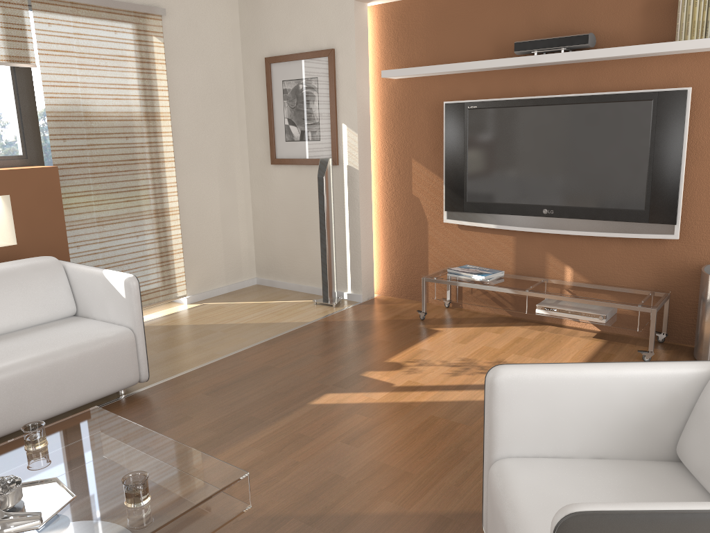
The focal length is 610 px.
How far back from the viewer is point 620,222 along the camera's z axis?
3878 mm

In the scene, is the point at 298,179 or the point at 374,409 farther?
the point at 298,179

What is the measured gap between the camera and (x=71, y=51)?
4.12 meters

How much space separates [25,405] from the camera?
284 cm

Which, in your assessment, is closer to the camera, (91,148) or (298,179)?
(91,148)

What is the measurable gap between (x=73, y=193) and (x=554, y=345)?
3377mm

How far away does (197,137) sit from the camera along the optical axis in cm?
505

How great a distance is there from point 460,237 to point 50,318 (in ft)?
9.29

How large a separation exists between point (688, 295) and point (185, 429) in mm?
3053

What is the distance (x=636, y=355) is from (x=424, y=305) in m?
1.43

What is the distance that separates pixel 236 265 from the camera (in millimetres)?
5540

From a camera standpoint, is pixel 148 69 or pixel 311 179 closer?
pixel 148 69

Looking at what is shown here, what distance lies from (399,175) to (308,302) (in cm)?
127

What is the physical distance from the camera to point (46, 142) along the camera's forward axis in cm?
432

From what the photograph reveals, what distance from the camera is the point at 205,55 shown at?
5023 mm

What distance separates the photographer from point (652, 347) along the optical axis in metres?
3.56

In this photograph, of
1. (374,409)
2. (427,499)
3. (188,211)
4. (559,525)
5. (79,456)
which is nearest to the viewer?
(559,525)

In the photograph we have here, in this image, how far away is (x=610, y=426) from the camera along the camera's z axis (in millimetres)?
1866

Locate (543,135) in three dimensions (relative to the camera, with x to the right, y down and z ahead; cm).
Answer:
(124, -86, 405)

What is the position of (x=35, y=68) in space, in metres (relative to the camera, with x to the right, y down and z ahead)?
(-2.19, -1.35, 4.20)

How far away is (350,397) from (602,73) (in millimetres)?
2537

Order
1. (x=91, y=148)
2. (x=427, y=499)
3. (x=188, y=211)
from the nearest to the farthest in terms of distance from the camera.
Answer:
1. (x=427, y=499)
2. (x=91, y=148)
3. (x=188, y=211)

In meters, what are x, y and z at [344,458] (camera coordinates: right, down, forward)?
(-0.05, 0.82, 2.64)
